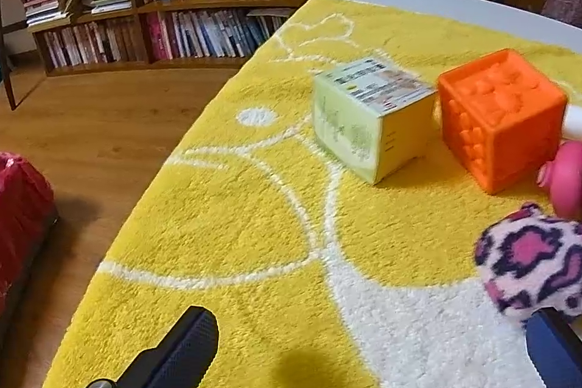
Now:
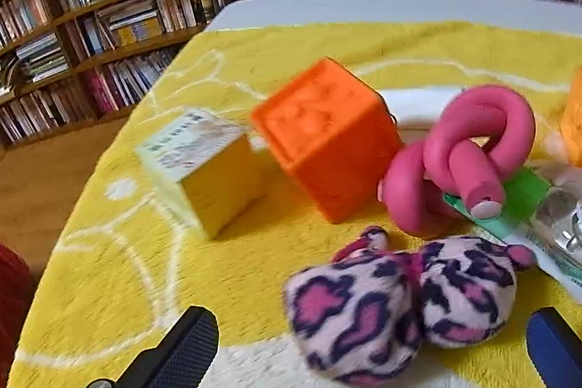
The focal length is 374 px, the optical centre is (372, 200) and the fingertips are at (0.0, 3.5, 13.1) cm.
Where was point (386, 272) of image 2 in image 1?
[581, 232]
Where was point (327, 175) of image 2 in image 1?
[507, 150]
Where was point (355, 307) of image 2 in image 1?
[564, 254]
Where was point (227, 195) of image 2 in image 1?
[404, 145]
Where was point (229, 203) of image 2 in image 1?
[402, 153]
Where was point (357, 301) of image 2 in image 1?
[566, 250]
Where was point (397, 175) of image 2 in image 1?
[563, 163]
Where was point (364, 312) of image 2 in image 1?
[571, 259]
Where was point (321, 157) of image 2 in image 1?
[512, 131]
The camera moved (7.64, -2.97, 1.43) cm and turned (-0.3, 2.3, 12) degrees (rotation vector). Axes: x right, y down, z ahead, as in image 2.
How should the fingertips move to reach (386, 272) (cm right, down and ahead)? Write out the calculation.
In image 1: (581, 232)
Lens distortion: too large to triangulate
Estimated depth ~ 12.6 cm
Right of the camera = (x - centre x) * depth / focal length = (386 - 372) * 12.6 / 374 = 0.5 cm
Down from the camera = (y - centre y) * depth / focal length = (272 - 200) * 12.6 / 374 = 2.4 cm
Offset = (right, down, depth) - fingertips = (0.5, 2.4, 12.6) - (0.0, 3.5, 13.1) = (0.5, -1.1, -0.5) cm
Would closing now pinch that exact spot? maybe
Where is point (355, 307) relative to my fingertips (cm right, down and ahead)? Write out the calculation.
In image 1: (564, 254)
Lens distortion: too large to triangulate
Estimated depth ~ 11.8 cm
Right of the camera = (x - centre x) * depth / focal length = (355 - 372) * 11.8 / 374 = -0.5 cm
Down from the camera = (y - centre y) * depth / focal length = (307 - 200) * 11.8 / 374 = 3.4 cm
Offset = (right, down, depth) - fingertips = (-0.5, 3.4, 11.8) - (0.0, 3.5, 13.1) = (-0.5, -0.1, -1.3) cm
Would closing now pinch that exact spot? yes
